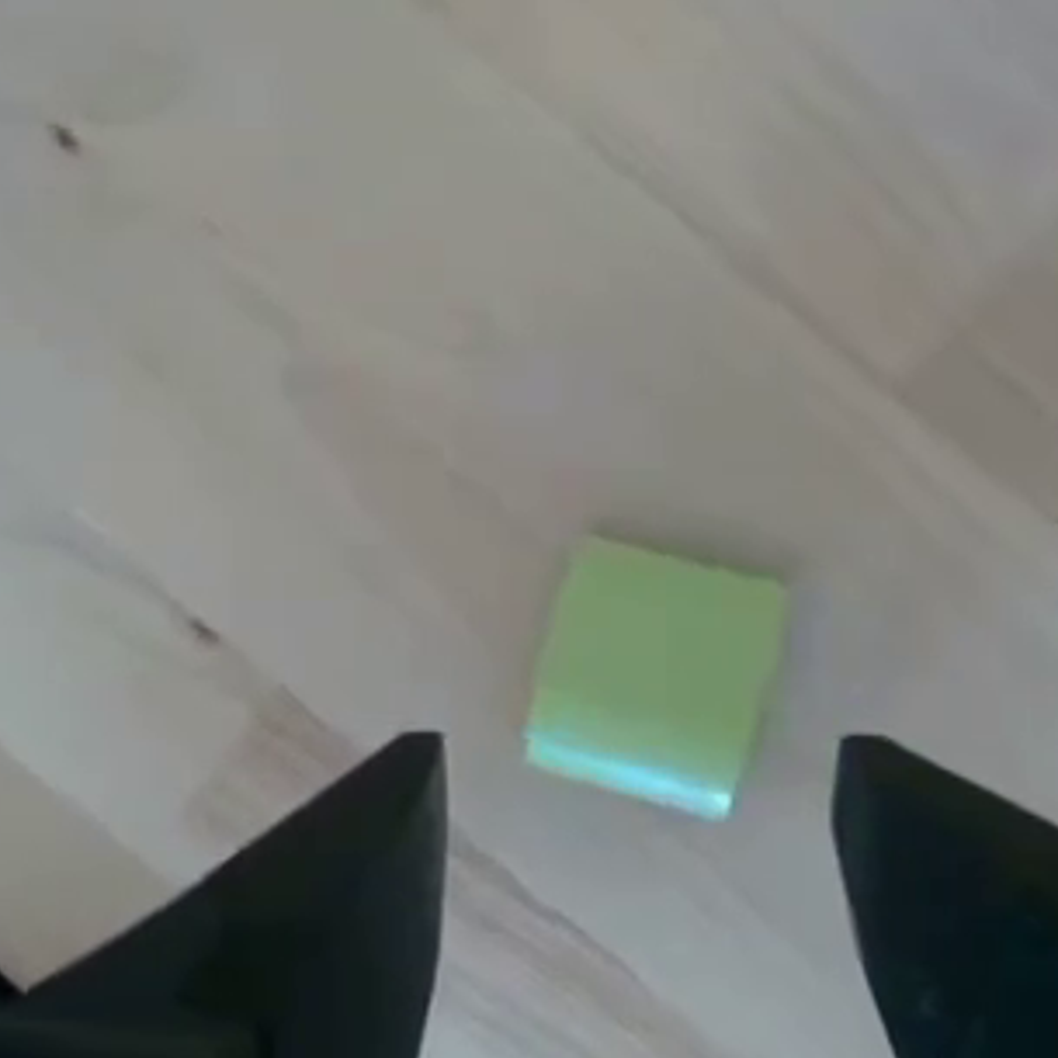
The true width of the light green block at <667, 633> is 3.1cm.
The camera is separated from the light green block at <667, 633> by 15.6cm.
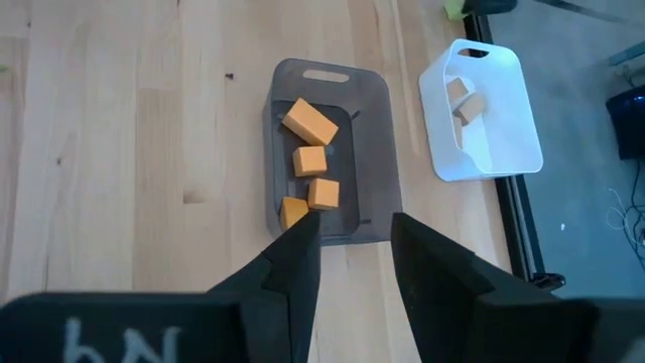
The true width of the tan block at <305, 121> is 3.6cm.
The camera is separated from the tan block at <305, 121> by 38.5cm.
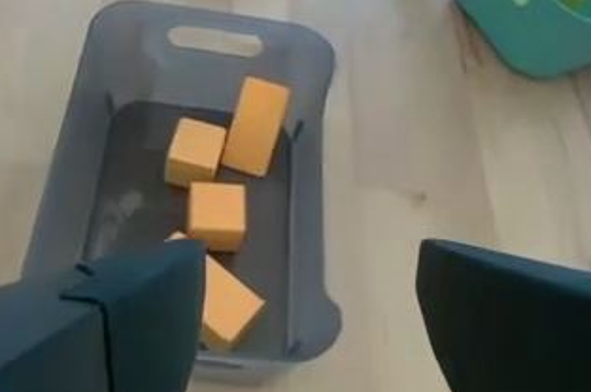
The camera is separated from the tan block at <193, 155> by 36.3cm.
